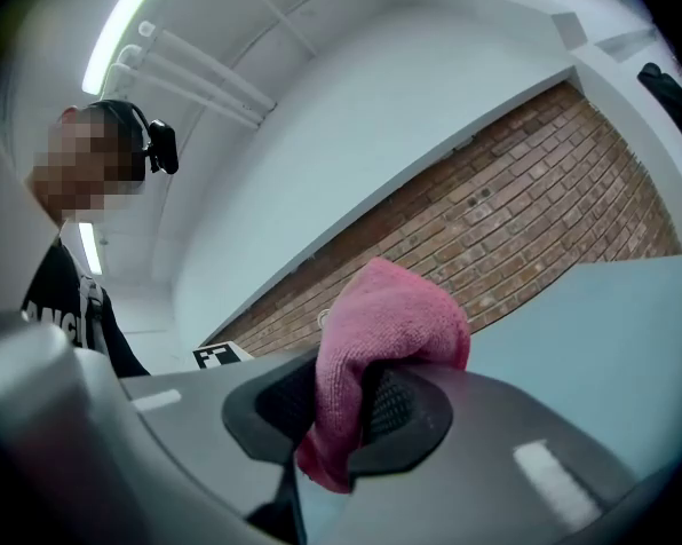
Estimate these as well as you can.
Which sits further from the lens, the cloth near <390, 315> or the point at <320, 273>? Of the point at <320, 273> and the cloth near <390, 315>, the one with the larger depth is the point at <320, 273>.
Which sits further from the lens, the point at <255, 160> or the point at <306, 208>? Of the point at <306, 208> and the point at <255, 160>, the one with the larger depth is the point at <255, 160>.
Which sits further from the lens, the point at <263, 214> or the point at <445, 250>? Of the point at <445, 250> and the point at <263, 214>, the one with the larger depth is the point at <263, 214>.
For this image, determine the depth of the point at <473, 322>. The depth of the point at <473, 322> is 550 millimetres.
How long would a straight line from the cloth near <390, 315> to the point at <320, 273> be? The 3D distance between the cloth near <390, 315> and the point at <320, 273> comes to 841 millimetres.
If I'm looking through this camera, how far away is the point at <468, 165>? The depth of the point at <468, 165> is 543 millimetres.
